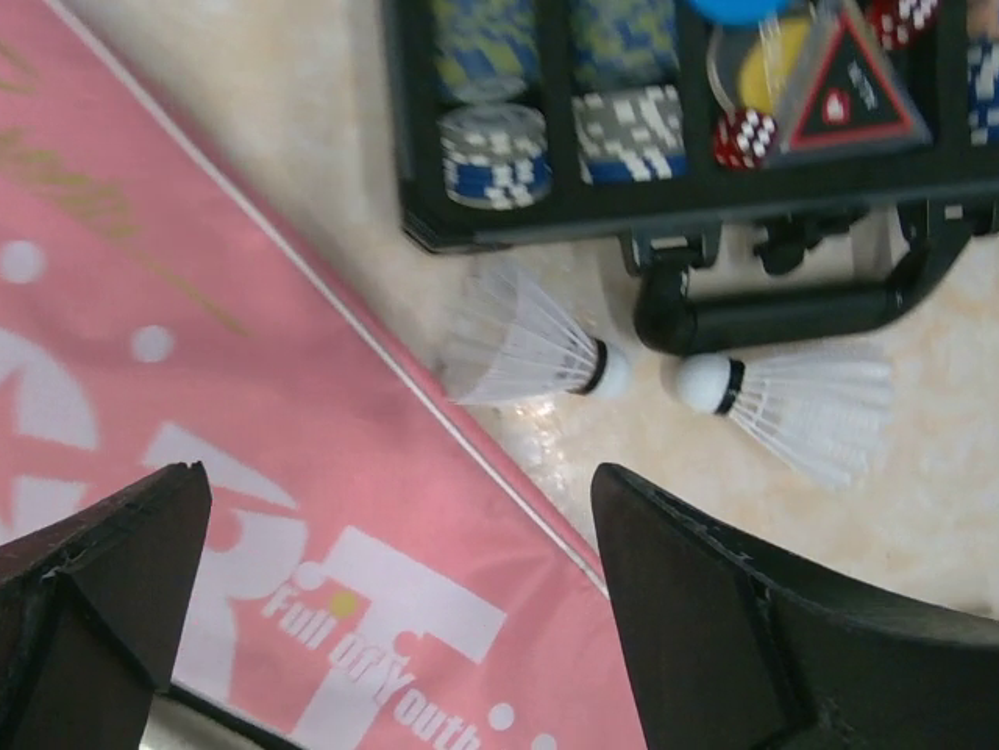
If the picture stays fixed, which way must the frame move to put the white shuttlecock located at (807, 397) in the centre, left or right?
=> right
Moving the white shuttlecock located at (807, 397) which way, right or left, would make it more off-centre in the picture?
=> right
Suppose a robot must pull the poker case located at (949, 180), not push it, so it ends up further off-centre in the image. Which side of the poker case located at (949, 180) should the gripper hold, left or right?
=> right
